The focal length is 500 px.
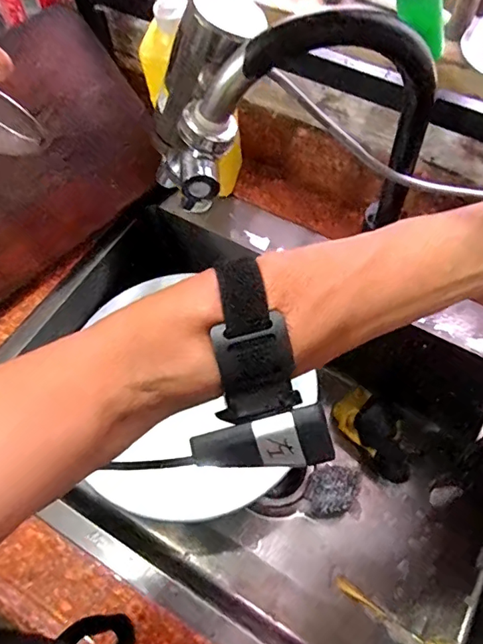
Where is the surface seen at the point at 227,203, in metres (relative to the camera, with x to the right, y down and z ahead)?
(-0.020, -0.166, 0.703)

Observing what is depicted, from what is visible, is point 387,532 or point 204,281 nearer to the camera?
point 204,281

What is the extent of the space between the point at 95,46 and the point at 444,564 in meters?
0.810

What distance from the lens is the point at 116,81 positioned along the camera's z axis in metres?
0.711

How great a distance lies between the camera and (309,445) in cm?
25.1

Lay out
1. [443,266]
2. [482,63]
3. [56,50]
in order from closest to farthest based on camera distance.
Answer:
1. [443,266]
2. [482,63]
3. [56,50]

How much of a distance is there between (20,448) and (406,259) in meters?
0.187

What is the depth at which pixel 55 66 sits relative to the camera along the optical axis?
24.59 inches

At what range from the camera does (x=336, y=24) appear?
326 millimetres

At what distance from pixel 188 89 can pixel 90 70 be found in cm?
36.1

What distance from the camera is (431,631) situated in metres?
0.604

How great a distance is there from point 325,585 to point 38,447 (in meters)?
0.563

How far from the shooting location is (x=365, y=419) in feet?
2.262

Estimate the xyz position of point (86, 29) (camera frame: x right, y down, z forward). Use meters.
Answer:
(-0.201, -0.379, 0.643)

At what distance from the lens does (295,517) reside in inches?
26.29

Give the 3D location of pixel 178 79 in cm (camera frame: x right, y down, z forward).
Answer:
(-4.9, -18.9, 38.9)

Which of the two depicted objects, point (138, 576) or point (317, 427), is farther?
point (138, 576)

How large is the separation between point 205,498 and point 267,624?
18.7 cm

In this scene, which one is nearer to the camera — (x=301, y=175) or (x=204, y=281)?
(x=204, y=281)

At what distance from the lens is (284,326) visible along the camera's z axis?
0.770 feet

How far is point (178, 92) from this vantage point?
15.56 inches

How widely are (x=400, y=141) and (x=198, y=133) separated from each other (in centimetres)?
17.6

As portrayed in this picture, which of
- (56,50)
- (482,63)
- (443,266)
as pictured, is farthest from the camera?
(56,50)
